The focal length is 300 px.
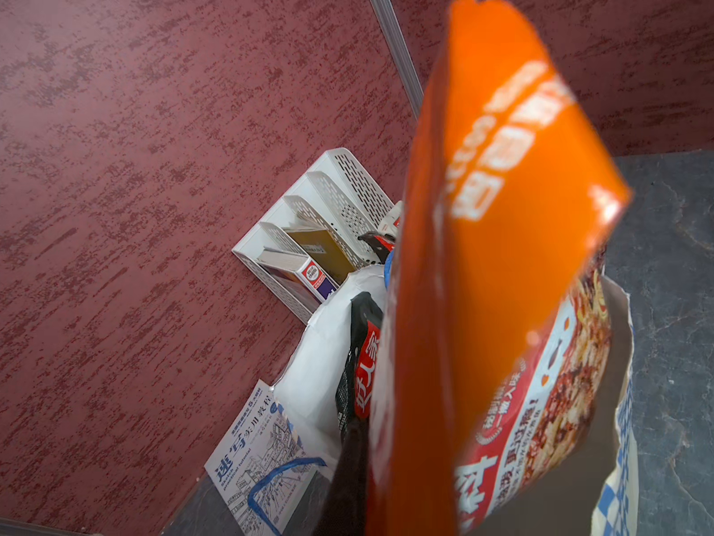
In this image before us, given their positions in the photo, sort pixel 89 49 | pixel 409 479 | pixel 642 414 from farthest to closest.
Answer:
pixel 89 49 → pixel 642 414 → pixel 409 479

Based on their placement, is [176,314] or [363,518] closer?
[363,518]

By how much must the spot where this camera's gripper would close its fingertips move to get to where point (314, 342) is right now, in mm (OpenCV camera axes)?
(-51, 28, 243)

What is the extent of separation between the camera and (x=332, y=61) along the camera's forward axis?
0.719 meters

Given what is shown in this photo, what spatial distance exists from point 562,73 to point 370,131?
1.497 feet

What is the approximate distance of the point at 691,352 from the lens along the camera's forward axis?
1.193ft

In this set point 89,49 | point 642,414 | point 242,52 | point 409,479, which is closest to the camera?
point 409,479

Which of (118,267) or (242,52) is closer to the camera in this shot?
(118,267)

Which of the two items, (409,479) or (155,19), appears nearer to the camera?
(409,479)

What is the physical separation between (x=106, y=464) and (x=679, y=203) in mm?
1100

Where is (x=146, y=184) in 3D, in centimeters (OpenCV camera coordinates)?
(-36.1, -13.5, 53.4)

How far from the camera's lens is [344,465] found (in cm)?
7.4

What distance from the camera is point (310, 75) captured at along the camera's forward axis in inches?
27.16

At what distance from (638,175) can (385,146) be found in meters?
0.583

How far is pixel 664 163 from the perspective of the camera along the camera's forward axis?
553 millimetres

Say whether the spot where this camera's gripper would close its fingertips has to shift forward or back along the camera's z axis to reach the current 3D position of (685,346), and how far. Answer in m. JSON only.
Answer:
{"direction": "forward", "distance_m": 0.275}

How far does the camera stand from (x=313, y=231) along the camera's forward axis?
58.8 cm

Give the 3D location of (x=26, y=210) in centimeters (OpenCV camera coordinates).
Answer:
(-47.2, -7.8, 45.1)

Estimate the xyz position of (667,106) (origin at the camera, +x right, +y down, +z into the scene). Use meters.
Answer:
(0.615, -0.298, 0.567)

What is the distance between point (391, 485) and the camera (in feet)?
0.199

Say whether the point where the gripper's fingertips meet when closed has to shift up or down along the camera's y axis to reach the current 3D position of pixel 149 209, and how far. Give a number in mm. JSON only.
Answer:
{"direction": "up", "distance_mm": 146}

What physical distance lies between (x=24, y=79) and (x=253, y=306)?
47.5cm

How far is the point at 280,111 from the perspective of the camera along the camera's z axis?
66.1 cm

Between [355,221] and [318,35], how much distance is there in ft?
1.320

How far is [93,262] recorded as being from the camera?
1.664 feet

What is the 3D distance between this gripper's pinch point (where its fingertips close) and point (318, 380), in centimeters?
24.0

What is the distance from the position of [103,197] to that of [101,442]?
40.4 centimetres
